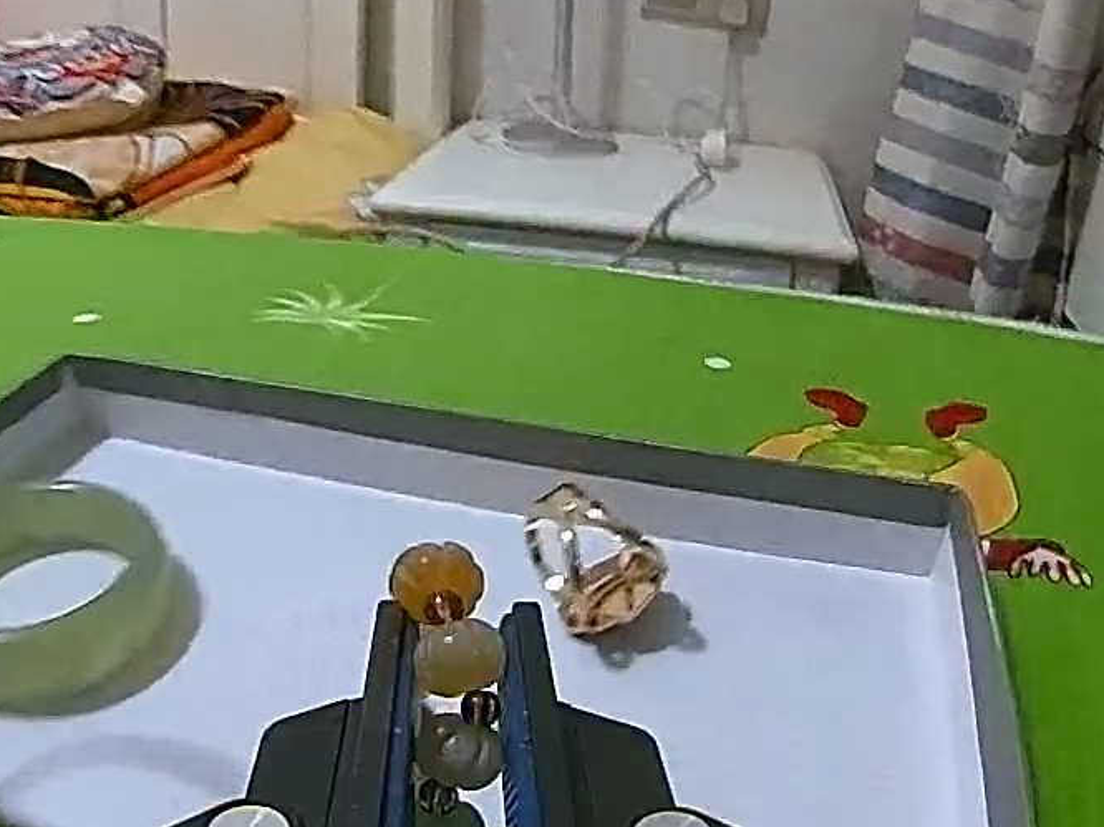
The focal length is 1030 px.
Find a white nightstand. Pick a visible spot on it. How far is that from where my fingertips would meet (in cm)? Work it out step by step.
Where the fingertips would meet: pixel (460, 671), depth ≈ 12.9 cm
White nightstand: pixel (771, 222), depth ≈ 104.2 cm
Forward = object depth - fingertip depth = 104.2 - 12.9 = 91.3 cm
Right of the fingertips ≈ 33.8 cm
Down from the fingertips ≈ -21.2 cm
Distance = √(forward² + right² + down²) = √(91.3² + 33.8² + (-21.2)²) = 99.6 cm
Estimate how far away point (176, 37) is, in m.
1.46
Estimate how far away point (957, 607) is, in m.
0.24
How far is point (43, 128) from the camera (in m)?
1.10
